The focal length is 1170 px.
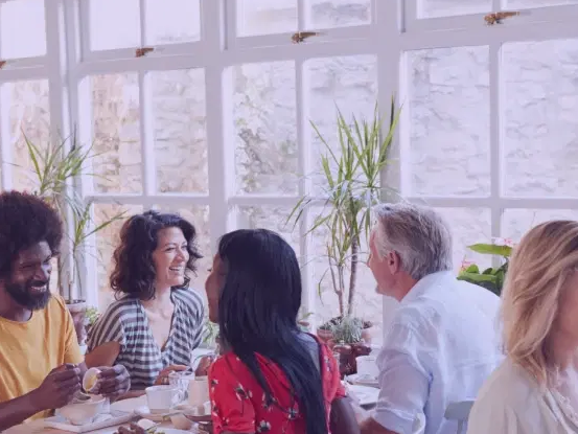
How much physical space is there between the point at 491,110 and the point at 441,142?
0.25 meters

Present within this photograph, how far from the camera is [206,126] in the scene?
204 inches

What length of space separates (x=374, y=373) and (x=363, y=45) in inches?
55.2

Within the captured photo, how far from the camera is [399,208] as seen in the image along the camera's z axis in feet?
11.3

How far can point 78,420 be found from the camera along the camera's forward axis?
317cm

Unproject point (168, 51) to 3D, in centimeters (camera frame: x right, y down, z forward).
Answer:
(-54, -74, 526)

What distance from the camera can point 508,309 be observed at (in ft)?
8.05

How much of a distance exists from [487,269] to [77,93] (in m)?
2.44

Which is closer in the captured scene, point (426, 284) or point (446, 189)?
point (426, 284)

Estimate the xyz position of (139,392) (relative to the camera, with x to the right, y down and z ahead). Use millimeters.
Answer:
(-488, 574, 3771)

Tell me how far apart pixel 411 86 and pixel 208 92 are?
0.98 metres

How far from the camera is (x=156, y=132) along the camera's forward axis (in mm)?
5446

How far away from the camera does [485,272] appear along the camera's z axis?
4.05m

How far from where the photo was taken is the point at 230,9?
5.05 metres

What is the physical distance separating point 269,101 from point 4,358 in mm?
2146

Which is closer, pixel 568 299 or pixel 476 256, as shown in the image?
pixel 568 299

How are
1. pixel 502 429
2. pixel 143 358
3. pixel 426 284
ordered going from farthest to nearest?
pixel 143 358 → pixel 426 284 → pixel 502 429

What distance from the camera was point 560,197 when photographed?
14.0 ft

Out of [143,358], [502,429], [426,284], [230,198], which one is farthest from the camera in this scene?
[230,198]

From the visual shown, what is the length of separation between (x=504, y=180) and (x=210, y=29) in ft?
4.87

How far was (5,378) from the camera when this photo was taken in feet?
10.5

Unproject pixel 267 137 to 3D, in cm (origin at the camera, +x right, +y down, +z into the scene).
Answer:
(-10, -34, 505)
